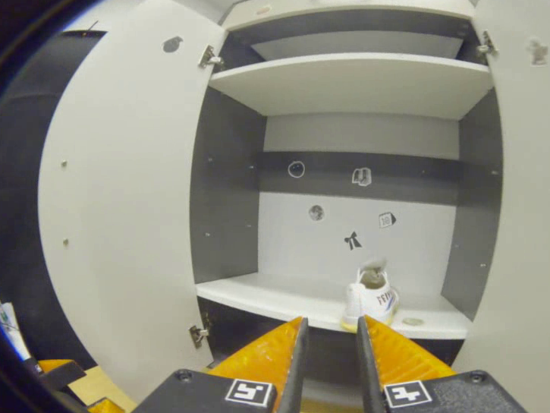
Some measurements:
[request] Can you tell if the point at (378, 283) is more than 50 centimeters away from the camera?
[reply] no
[request] For the point at (495, 354) and the point at (463, 146), whose distance to the camera is larger?
[reply] the point at (463, 146)
[request] Quick one: the point at (433, 243) or the point at (243, 130), which is farther out from the camera?
[reply] the point at (243, 130)
[request] Depth to the point at (308, 73), please. Round it.
[reply] 38 centimeters
